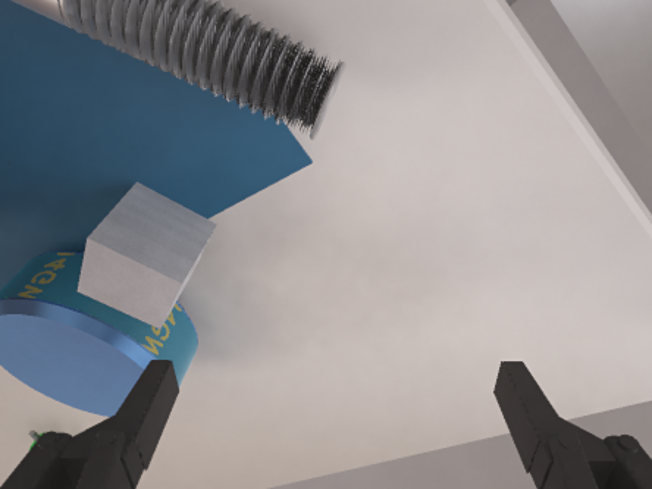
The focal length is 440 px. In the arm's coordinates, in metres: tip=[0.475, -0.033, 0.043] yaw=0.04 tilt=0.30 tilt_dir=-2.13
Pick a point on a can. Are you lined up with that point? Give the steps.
Can: pixel (77, 337)
Going straight down, the gripper lands at: (353, 287)
Offset right in the image ≈ -0.099 m
Offset up in the image ≈ -0.008 m
Image right, in the arm's axes = (cos(yaw), sin(yaw)) = (cos(0.04), sin(0.04)) = (0.999, 0.040)
Image up, in the arm's axes = (-sin(yaw), cos(yaw)) = (-0.040, 0.999)
Move = offset right × image right + offset up × image up = -0.099 × (0.999, 0.040) + (-0.008) × (-0.040, 0.999) = (-0.099, -0.012) m
New position = tip + move = (0.475, -0.033) + (-0.099, -0.012) = (0.376, -0.045) m
Length of the move = √((-0.099)² + (-0.012)²) = 0.100 m
Lined up (within 0.02 m)? 0.100 ≥ 0.02, so no
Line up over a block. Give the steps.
Block: pixel (144, 254)
Going straight down, the gripper lands at: (353, 287)
Offset right in the image ≈ -0.063 m
Offset up in the image ≈ 0.033 m
Image right, in the arm's axes = (cos(yaw), sin(yaw)) = (cos(0.04), sin(0.04)) = (0.999, 0.040)
Image up, in the arm's axes = (-sin(yaw), cos(yaw)) = (-0.040, 0.999)
Move = offset right × image right + offset up × image up = -0.063 × (0.999, 0.040) + 0.033 × (-0.040, 0.999) = (-0.064, 0.030) m
New position = tip + move = (0.475, -0.033) + (-0.064, 0.030) = (0.411, -0.003) m
Length of the move = √((-0.064)² + 0.030²) = 0.071 m
Lined up before moving (within 0.02 m)? 0.071 ≥ 0.02, so no
